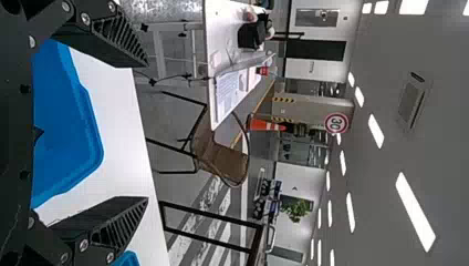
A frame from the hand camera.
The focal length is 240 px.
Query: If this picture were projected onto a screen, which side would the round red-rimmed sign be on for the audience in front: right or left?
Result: right
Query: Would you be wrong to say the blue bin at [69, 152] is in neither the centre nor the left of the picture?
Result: yes
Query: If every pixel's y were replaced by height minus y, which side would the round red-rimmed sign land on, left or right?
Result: right
